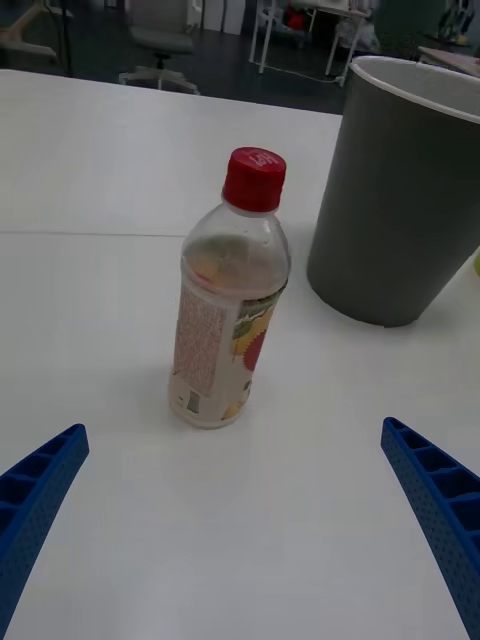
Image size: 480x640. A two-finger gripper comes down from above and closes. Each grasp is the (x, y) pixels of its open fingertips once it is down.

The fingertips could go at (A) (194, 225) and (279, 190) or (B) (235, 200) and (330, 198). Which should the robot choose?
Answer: A

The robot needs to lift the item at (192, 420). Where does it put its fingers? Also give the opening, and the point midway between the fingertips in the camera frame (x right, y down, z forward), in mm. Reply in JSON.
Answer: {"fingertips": [[207, 208], [288, 218]], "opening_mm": 46, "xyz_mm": [6, -60, 218]}

